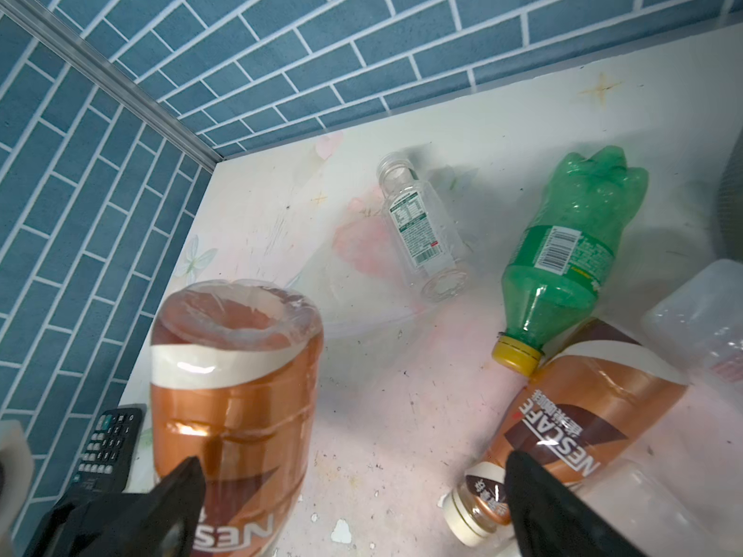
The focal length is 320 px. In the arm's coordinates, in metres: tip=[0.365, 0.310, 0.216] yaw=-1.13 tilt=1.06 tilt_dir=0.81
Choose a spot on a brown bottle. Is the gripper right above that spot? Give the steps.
Brown bottle: at (604, 389)
Where the gripper would land: (479, 467)
Error right in the picture ≈ 0.081 m
Error up in the picture ≈ 0.035 m
Picture right, in the arm's axes = (cos(yaw), sin(yaw)) = (cos(-1.13), sin(-1.13)) = (0.427, -0.904)
Picture up, in the arm's axes = (-sin(yaw), cos(yaw)) = (0.904, 0.427)
Move = error right · picture right + error up · picture up = 0.081 · (0.427, -0.904) + 0.035 · (0.904, 0.427) = (0.066, -0.058) m
Target = tip + move = (0.365, 0.310) + (0.066, -0.058) = (0.431, 0.252) m
Length of the move = √(0.066² + (-0.058)²) = 0.088 m
Lined up (within 0.02 m)? 0.088 ≥ 0.02, so no
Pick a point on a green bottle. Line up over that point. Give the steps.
Green bottle: at (557, 269)
Where the gripper would land: (479, 467)
Error right in the picture ≈ 0.078 m
Error up in the picture ≈ 0.108 m
Picture right, in the arm's axes = (cos(yaw), sin(yaw)) = (cos(-1.13), sin(-1.13)) = (0.427, -0.904)
Picture up, in the arm's axes = (-sin(yaw), cos(yaw)) = (0.904, 0.427)
Move = error right · picture right + error up · picture up = 0.078 · (0.427, -0.904) + 0.108 · (0.904, 0.427) = (0.131, -0.024) m
Target = tip + move = (0.365, 0.310) + (0.131, -0.024) = (0.496, 0.286) m
Length of the move = √(0.131² + (-0.024)²) = 0.133 m
Lined up to begin with (within 0.02 m)? 0.133 ≥ 0.02, so no
